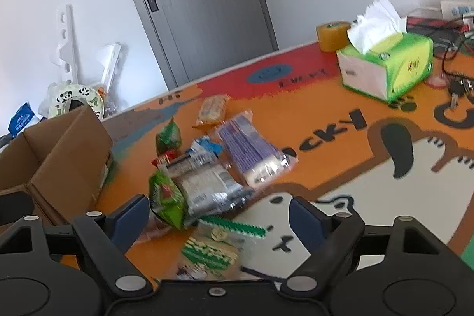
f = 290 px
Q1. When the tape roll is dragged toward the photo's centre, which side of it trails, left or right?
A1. right

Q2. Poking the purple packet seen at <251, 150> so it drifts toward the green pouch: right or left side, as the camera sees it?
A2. right

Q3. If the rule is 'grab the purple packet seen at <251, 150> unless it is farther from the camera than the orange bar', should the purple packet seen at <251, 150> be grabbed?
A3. yes

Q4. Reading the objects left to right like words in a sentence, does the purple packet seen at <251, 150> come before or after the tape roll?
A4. before

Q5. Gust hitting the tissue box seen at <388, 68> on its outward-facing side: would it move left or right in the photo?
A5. left

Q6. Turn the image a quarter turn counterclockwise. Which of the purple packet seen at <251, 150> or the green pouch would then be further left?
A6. the purple packet

